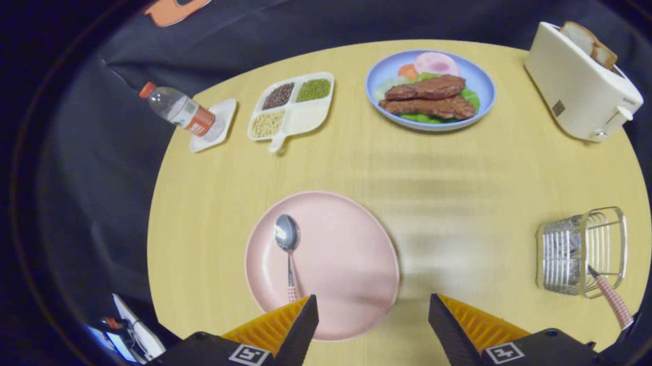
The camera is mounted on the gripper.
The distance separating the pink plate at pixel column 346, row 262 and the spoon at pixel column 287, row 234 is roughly 8.8 cm.
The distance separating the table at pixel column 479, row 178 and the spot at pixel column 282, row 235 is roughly 27.5 cm.
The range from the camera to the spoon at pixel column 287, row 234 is 28.9 cm.
